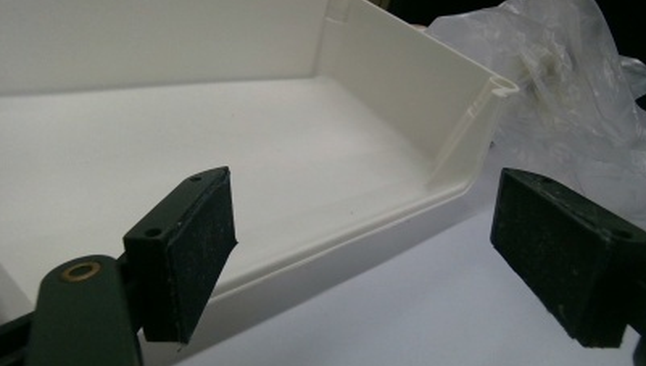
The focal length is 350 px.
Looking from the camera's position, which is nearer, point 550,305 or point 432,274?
point 550,305

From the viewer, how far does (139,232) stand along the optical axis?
6.7 centimetres

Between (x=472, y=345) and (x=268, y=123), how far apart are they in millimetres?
196

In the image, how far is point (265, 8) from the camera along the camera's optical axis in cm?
28.3

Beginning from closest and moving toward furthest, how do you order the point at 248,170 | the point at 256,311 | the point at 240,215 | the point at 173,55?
the point at 256,311 < the point at 240,215 < the point at 248,170 < the point at 173,55

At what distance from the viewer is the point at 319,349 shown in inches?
5.88

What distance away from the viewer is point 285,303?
0.529 feet

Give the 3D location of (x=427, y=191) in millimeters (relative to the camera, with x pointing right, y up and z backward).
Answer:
(74, -6, -245)

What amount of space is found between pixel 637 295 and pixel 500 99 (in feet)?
0.518

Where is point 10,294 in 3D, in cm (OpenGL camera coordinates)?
(-11.8, -4.2, -13.4)

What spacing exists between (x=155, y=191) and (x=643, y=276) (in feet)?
0.646

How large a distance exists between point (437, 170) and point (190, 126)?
17.5cm

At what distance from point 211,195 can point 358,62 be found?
0.869 ft

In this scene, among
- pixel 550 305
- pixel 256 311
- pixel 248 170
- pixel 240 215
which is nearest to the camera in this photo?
pixel 550 305

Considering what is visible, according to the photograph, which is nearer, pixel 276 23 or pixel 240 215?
pixel 240 215

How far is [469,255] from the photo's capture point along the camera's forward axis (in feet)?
0.693

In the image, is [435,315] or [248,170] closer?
[435,315]

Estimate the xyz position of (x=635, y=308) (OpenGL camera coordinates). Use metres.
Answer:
(0.061, -0.024, -0.066)

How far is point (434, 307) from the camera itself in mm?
178

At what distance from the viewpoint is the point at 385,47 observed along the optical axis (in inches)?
11.45

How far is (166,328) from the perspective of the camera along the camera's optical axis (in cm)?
7.0

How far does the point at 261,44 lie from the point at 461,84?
0.549 ft

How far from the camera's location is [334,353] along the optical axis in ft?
0.490
